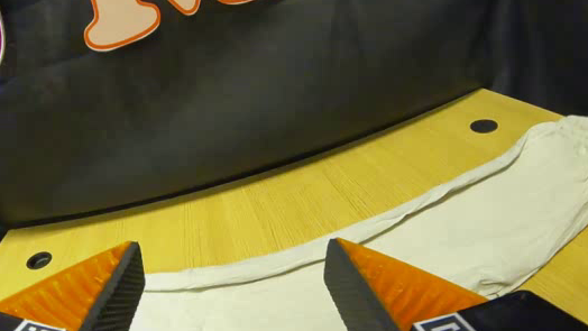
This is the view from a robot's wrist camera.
Compute the depth of the surface at (0,169) in camera coordinates.
0.452 meters
Depth reading at the surface at (51,23)?
0.367 meters
distance from camera to the surface at (204,117)?
0.554 meters
ok so the surface at (347,167) and the surface at (254,265), which one is further away from the camera in this shot
The surface at (347,167)
Give me the depth of the surface at (194,97).
0.531 meters
